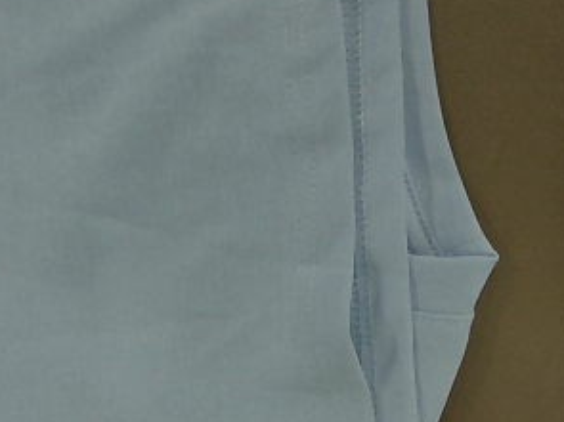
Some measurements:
Operator: Tell me the distance from the camera to the spot at pixel (81, 115).
Robot: approximately 28.2 cm
Operator: Give me the depth of the spot at pixel (415, 104).
Robot: approximately 26.8 cm
Operator: How far off is the spot at pixel (81, 115) from the spot at pixel (415, 104)?
Robot: approximately 10.5 cm
Operator: Tell me how far into the scene the spot at pixel (239, 222) sits, measured from the camera.
Robot: approximately 27.6 cm
Operator: How far is the spot at pixel (501, 207) from me, looking through this camera?
Robot: approximately 26.5 cm
